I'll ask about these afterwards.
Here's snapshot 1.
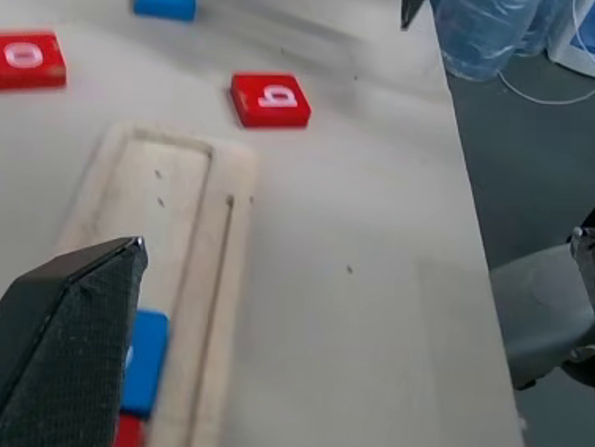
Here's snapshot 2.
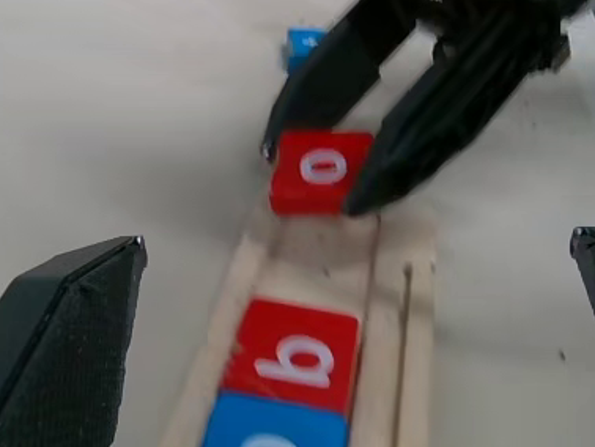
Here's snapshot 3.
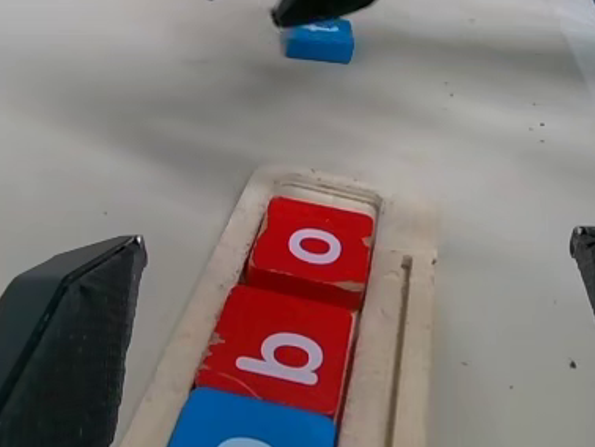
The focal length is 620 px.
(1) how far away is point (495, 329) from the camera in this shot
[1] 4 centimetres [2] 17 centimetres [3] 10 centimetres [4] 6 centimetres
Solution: 2
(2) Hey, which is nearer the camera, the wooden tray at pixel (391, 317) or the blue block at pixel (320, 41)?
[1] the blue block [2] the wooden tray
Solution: 2
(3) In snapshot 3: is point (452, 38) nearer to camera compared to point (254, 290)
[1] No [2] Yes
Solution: 1
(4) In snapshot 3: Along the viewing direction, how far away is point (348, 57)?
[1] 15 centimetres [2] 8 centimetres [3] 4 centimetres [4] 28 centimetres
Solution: 4
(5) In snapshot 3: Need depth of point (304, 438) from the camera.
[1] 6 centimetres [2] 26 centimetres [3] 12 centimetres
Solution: 3
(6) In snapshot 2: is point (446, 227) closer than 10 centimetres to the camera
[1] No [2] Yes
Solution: 1
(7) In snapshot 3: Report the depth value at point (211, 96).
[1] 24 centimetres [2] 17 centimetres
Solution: 1
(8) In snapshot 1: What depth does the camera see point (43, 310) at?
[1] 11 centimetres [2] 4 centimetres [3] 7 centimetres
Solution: 3
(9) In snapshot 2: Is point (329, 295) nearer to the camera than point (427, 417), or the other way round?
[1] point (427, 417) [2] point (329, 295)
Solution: 1
